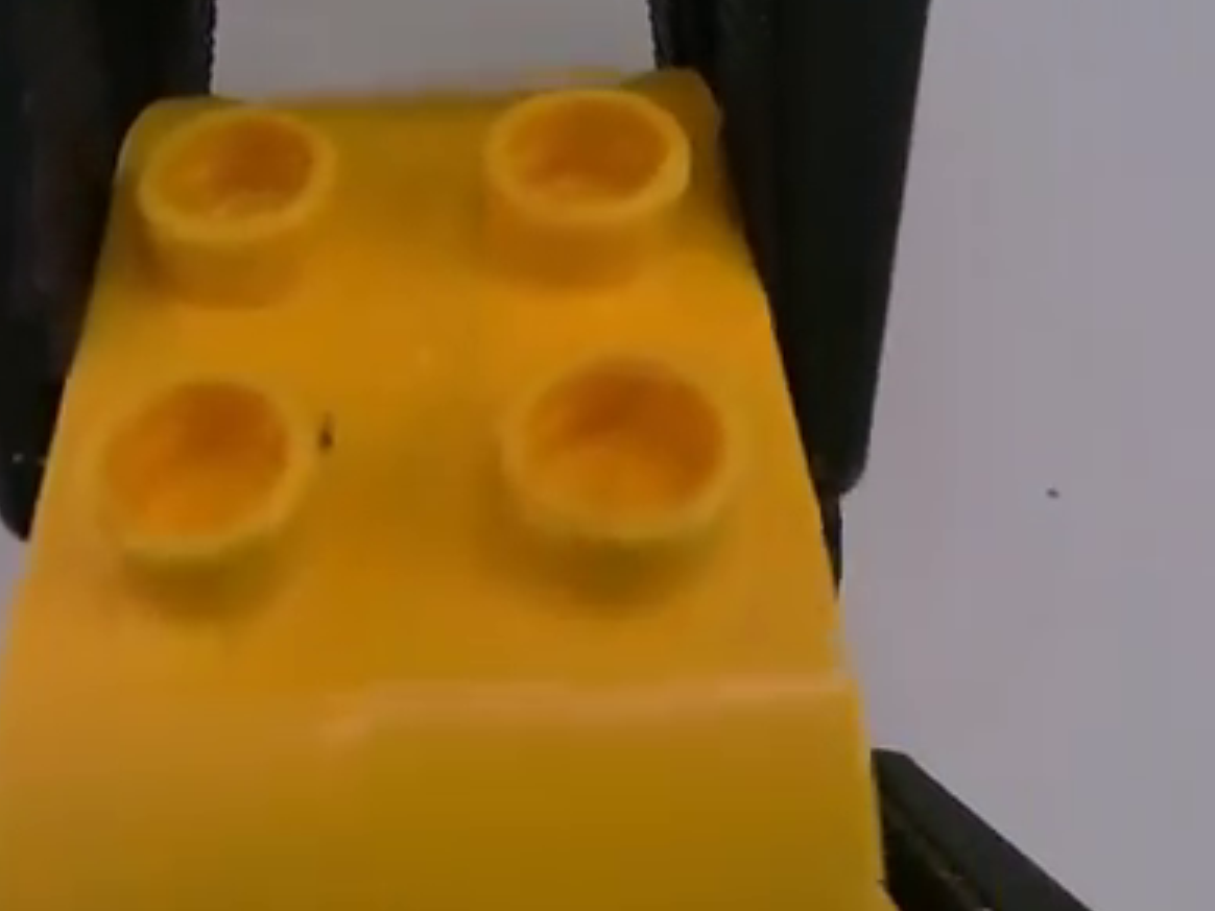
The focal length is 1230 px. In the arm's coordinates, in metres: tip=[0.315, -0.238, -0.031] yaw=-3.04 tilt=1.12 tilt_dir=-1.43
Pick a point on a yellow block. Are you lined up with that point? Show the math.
Yellow block: pixel (430, 784)
Spot straight below the gripper: (452, 834)
Offset right in the picture ≈ 0.004 m
Offset up in the picture ≈ -0.014 m (measured parallel to the ground, though from here the point appears above the landing spot)
Picture right, in the arm's axes = (cos(yaw), sin(yaw)) = (cos(-3.04), sin(-3.04)) = (-0.995, -0.101)
Picture up, in the arm's axes = (-sin(yaw), cos(yaw)) = (0.101, -0.995)
Move = offset right × picture right + offset up × picture up = 0.004 × (-0.995, -0.101) + (-0.014) × (0.101, -0.995) = (-0.005, 0.014) m
Goal = tip + move = (0.315, -0.238) + (-0.005, 0.014) = (0.310, -0.224) m
Length of the move = √((-0.005)² + 0.014²) = 0.015 m
Lined up (within 0.02 m)? 0.015 < 0.02, so yes
